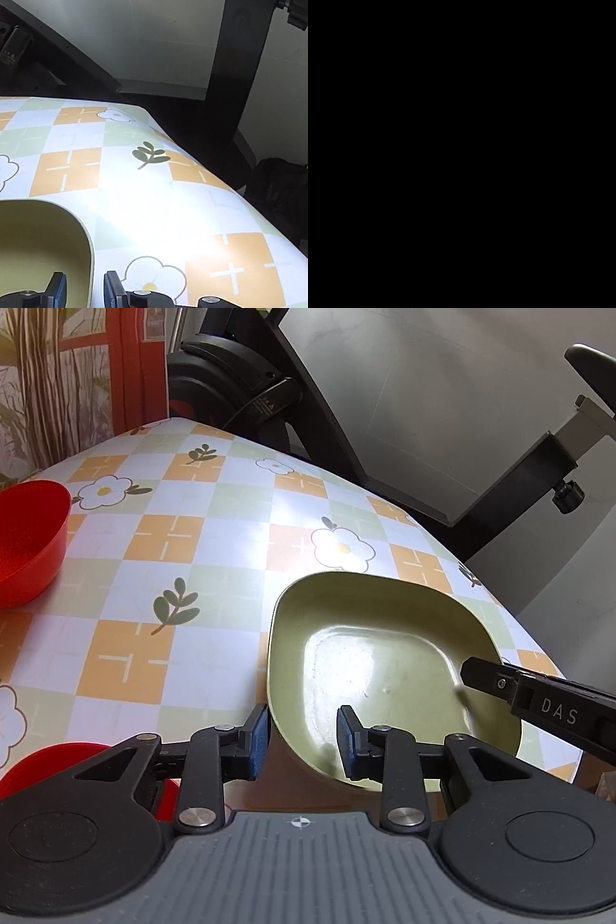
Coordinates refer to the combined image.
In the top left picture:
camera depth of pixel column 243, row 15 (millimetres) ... 363
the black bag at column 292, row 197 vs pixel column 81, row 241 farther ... black bag at column 292, row 197
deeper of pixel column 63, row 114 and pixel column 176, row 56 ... pixel column 176, row 56
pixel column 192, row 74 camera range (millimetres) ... 792
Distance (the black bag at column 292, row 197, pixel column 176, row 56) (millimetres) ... 441
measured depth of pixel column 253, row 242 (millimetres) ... 186
